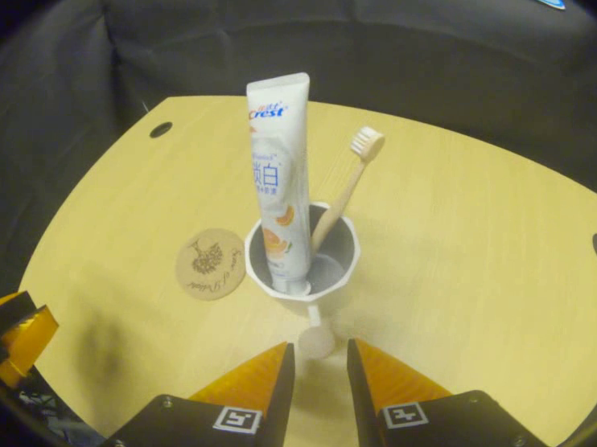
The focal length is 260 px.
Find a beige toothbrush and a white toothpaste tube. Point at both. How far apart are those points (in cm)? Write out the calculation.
Beige toothbrush: pixel (367, 143), depth: about 14.1 cm
White toothpaste tube: pixel (277, 95), depth: about 12.8 cm
Offset in the image plane: about 6.0 cm
Depth offset = 14.1 - 12.8 = 1.3 cm
Distance = sqrt(offset in the image plane^2 + depth offset^2) = sqrt(6.0^2 + 1.3^2) = 6.1 cm
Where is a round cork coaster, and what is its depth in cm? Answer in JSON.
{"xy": [209, 262], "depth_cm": 28.4}
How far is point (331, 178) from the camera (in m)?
0.339
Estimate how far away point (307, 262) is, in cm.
18.2
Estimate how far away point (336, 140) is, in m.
0.382
